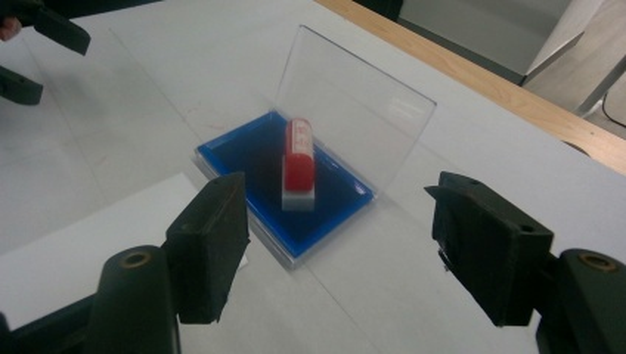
Operator: Length of the red stamp at x=300, y=165 (longest side)?
A. 6.6 centimeters
B. 3.5 centimeters
C. 1.8 centimeters
D. 1.0 centimeters
Robot: A.
Operator: How wide is the red stamp at x=300, y=165, for grasping purposes?
A. 2.2 centimeters
B. 3.2 centimeters
Robot: A.
Operator: What depth would a depth sensor at the camera report for the red stamp at x=300, y=165?
A. 21.1 centimeters
B. 13.0 centimeters
Robot: A.
